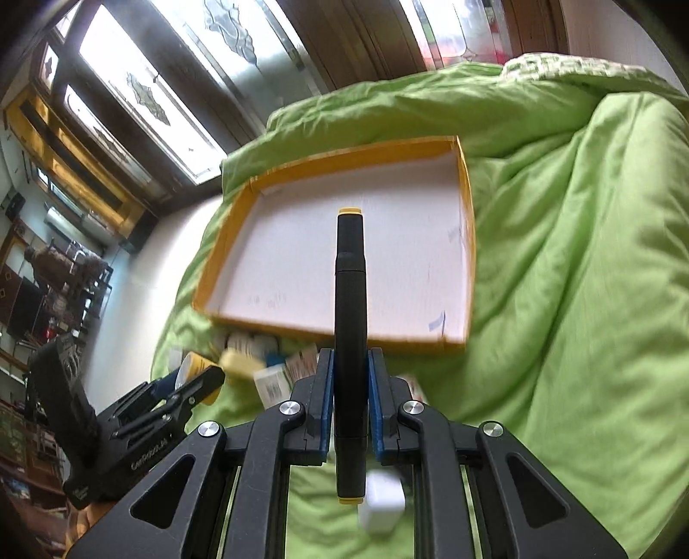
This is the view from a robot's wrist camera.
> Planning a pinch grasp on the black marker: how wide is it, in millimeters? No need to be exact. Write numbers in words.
thirteen millimetres
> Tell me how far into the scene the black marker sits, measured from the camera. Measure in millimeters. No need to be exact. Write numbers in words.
one hundred ten millimetres
